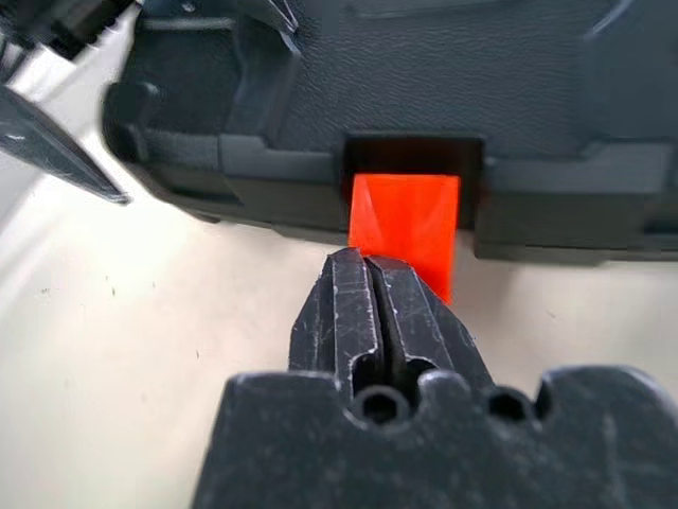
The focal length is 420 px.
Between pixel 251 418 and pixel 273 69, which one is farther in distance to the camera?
pixel 273 69

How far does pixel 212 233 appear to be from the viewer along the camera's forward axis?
0.190 metres

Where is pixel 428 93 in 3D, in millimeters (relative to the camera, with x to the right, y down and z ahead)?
(26, -44, 115)

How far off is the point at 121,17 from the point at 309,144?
0.109 metres

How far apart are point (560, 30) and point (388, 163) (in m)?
0.058

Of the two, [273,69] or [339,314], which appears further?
[273,69]

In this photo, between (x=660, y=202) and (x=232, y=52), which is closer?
(x=660, y=202)

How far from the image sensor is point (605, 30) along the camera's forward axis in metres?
0.107

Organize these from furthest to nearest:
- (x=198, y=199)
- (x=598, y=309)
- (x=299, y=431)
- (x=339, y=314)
(x=198, y=199) > (x=598, y=309) > (x=339, y=314) > (x=299, y=431)

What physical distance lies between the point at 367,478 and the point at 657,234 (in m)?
0.114

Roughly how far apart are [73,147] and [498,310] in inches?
5.46

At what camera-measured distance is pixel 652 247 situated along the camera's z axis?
11.6 cm

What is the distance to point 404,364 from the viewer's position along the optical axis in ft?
0.208

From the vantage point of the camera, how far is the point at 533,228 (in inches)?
4.66

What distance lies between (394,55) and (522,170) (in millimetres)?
52

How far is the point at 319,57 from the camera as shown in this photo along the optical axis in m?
0.132

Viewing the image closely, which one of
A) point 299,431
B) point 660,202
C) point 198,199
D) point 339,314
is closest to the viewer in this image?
point 299,431

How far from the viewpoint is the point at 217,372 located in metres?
0.166

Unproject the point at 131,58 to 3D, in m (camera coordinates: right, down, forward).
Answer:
(-0.078, -0.074, 0.158)

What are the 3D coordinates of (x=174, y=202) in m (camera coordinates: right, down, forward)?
(-0.066, -0.020, 0.170)

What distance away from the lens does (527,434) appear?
0.155 ft

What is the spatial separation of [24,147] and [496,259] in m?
0.149

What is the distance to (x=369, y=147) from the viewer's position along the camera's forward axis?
116mm
